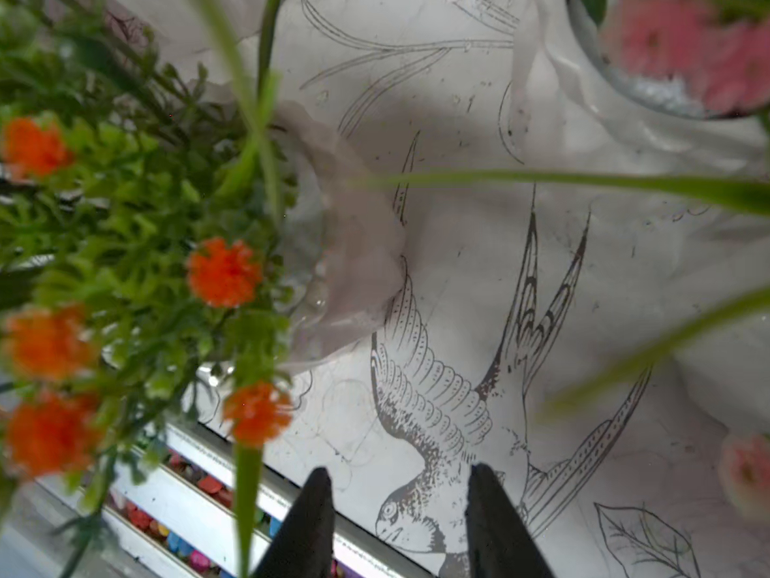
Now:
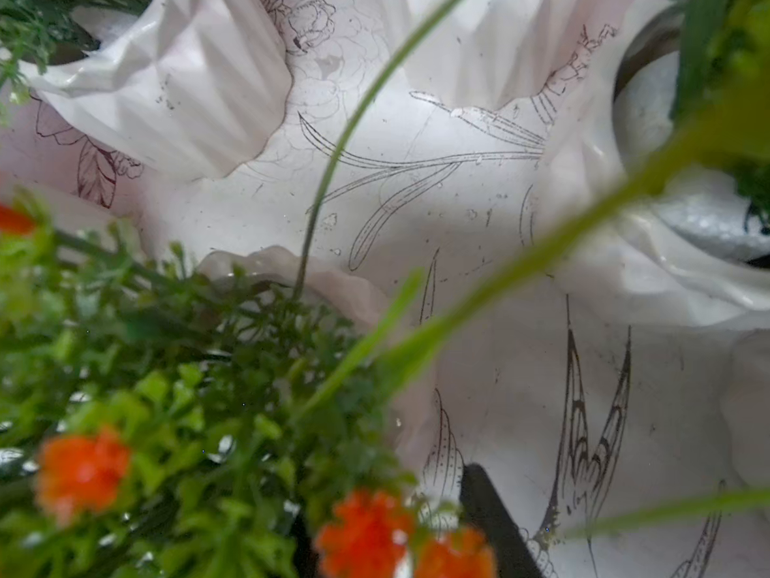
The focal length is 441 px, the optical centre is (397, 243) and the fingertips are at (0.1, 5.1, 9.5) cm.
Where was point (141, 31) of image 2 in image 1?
out of view
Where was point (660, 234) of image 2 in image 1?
[589, 78]
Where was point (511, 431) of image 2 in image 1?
[466, 298]
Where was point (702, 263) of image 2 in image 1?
[624, 107]
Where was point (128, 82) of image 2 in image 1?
out of view
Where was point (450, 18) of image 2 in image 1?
out of view
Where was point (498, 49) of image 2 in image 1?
out of view
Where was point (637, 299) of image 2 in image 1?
[578, 159]
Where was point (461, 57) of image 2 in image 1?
out of view
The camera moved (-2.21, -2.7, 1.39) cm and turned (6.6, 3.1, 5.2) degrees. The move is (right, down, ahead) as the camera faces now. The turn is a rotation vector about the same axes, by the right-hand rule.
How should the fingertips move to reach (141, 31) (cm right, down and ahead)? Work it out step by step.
In image 1: out of view, so can't triangulate
Depth ≈ 14.3 cm
Right of the camera ≈ -8.3 cm
Down from the camera ≈ -6.4 cm
From the fingertips = (right, down, depth) − fingertips = (-8.3, -6.4, 14.3) − (0.1, 5.1, 9.5) = (-8.4, -11.5, 4.8) cm
Between the fingers? no
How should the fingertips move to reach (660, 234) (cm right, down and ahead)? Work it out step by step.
In image 1: (589, 78)
Lens distortion: small
Corrected for the turn = (589, 78) rotated by (-6.6, -3.1, -5.2) degrees = (542, 122)
Parallax in x = 542 − 660 = -118 px
Pixels from centre = 542 − 397 = 145 px
Depth = (focal length × move right − pixels from centre × move ahead) ÷ parallax = (441 × (-2.21) − 145 × 1.39) ÷ (-118) = (-974.61 − 201.55) ÷ (-118) = -1176.16 ÷ (-118) = 10.0 cm
Right of the camera = (x − centre x) × depth ÷ focal length = (660 − 397) × 10.0 ÷ 441 = 6.0 cm
Down from the camera = (y − centre y) × depth ÷ focal length = (234 − 243) × 10.0 ÷ 441 = -0.2 cm
From the fingertips = (right, down, depth) − fingertips = (6.0, -0.2, 10.0) − (0.1, 5.1, 9.5) = (5.9, -5.3, 0.5) cm
Between the fingers? no
